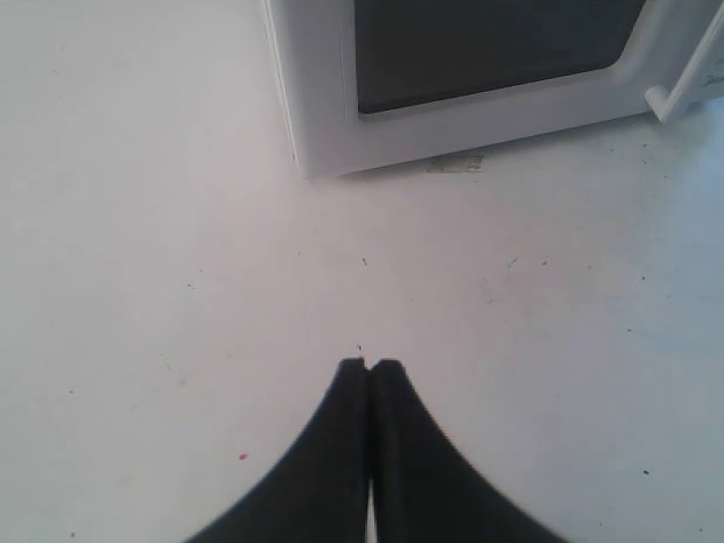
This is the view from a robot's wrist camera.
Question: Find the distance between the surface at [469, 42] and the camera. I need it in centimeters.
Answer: Maybe 42.6 centimeters.

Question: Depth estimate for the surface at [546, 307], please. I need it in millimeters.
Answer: The surface at [546, 307] sits about 457 millimeters away.

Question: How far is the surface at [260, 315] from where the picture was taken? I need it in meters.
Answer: 0.454 meters or so.

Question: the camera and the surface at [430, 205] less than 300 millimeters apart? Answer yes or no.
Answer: No

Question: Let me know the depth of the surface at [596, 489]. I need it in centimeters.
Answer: Around 38.2 centimeters.

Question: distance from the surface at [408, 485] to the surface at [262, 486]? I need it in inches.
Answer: Looks like 0.7 inches.

